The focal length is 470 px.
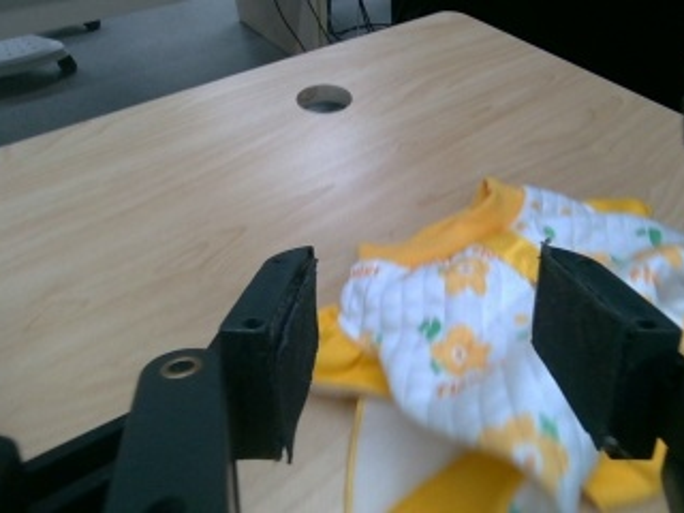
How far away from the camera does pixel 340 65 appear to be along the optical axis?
460 millimetres

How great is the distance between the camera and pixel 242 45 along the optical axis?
1.69m

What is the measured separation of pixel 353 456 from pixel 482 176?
224mm

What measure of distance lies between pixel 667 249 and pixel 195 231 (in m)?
0.27

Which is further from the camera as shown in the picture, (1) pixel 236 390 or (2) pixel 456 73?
(2) pixel 456 73

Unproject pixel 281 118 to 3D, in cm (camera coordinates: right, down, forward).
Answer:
(-5.1, -11.7, 39.8)

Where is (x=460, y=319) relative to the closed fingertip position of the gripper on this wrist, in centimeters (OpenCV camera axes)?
(3.8, 2.2, 10.4)

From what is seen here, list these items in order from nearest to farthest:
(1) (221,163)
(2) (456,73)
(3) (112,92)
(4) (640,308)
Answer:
(4) (640,308), (1) (221,163), (2) (456,73), (3) (112,92)

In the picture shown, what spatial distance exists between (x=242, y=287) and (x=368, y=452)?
0.396 ft

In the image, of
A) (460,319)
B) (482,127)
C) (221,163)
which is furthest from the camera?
(482,127)

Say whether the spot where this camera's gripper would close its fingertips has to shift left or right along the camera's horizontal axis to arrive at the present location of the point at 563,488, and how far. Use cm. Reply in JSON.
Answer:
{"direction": "right", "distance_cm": 6.1}

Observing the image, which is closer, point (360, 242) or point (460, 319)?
point (460, 319)

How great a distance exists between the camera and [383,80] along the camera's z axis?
0.44 metres

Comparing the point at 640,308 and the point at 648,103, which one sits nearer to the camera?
the point at 640,308

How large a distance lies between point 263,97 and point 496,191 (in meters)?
0.24

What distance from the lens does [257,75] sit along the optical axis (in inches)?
17.57

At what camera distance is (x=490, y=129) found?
0.38m

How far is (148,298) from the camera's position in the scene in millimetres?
276

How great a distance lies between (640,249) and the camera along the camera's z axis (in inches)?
9.25

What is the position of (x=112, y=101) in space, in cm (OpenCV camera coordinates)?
(-68.6, -46.6, 144.6)

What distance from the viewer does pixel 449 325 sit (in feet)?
0.70

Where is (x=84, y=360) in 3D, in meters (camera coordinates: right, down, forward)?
(-0.133, 0.054, 0.251)

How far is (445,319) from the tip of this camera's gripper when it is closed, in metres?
0.11

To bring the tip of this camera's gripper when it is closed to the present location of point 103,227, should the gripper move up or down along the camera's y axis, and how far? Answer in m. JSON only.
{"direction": "up", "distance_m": 0.026}

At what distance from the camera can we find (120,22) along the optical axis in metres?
1.82

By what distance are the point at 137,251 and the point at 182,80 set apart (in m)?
1.40

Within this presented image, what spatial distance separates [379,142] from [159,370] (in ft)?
1.08
